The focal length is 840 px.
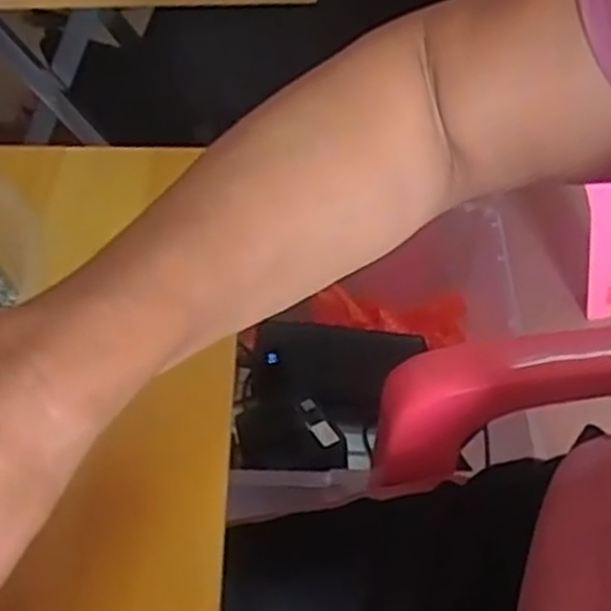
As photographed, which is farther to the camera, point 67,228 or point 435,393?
point 67,228

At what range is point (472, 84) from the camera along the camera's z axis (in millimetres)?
308

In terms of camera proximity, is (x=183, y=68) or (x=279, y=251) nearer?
(x=279, y=251)

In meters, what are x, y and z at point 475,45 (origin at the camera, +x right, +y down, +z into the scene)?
(0.062, -0.093, 0.305)

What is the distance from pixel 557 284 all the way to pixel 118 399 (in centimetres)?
92.5

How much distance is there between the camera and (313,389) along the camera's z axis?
2.442 feet

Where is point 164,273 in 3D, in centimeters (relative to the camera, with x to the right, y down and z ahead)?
(-4.6, -1.0, 27.5)

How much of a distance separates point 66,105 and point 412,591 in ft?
2.546

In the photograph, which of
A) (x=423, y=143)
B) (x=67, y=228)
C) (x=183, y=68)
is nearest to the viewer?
(x=423, y=143)

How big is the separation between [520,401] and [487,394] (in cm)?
2.3

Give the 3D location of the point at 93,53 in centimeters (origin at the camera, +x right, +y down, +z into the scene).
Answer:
(-23.1, -27.4, 94.1)

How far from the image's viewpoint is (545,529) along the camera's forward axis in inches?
15.46

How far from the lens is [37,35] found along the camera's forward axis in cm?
123.2

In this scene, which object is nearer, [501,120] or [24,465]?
[24,465]

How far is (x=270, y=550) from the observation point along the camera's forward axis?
426 mm

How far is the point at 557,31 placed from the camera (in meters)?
0.287

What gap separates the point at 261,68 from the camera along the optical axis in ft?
3.256

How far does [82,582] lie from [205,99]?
809 mm

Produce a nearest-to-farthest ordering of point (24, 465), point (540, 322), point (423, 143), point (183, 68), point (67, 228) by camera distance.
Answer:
point (24, 465)
point (423, 143)
point (67, 228)
point (183, 68)
point (540, 322)

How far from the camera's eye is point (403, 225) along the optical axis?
14.29 inches

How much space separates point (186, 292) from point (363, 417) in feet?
1.646

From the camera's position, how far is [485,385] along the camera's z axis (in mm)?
433
